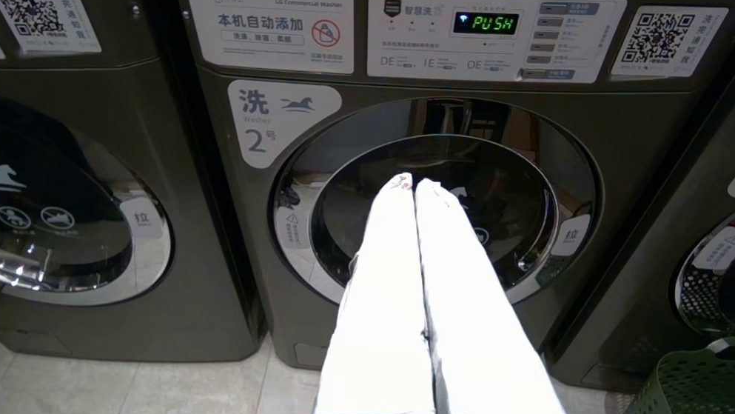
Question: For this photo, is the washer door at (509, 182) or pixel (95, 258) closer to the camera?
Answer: washer door at (509, 182)

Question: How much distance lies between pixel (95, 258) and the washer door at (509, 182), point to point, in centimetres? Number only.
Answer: 76.0

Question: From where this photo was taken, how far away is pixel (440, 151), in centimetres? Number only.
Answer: 69.7

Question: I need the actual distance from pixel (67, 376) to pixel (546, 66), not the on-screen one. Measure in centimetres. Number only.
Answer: 130.3

